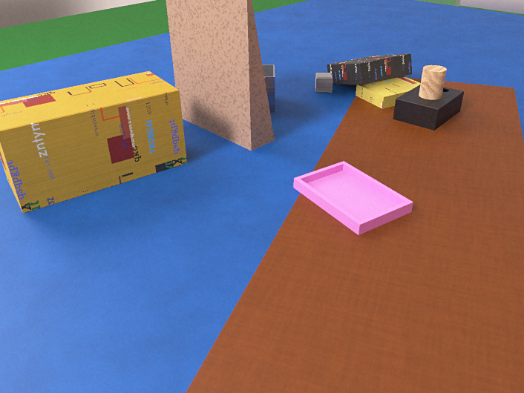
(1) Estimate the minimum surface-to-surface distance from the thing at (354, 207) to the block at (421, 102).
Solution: 0.15 meters
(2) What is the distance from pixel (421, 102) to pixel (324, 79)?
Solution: 0.15 meters
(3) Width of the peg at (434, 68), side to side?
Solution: 0.03 meters
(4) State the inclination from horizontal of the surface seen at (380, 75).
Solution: 74°
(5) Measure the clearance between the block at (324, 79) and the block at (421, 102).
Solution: 0.11 meters
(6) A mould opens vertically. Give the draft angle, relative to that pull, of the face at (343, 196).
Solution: 90°
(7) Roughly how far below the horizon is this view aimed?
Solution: 32°
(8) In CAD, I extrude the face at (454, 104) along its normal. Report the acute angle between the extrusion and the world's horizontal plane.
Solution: 0°
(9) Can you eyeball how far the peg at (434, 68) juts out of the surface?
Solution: 0.03 meters
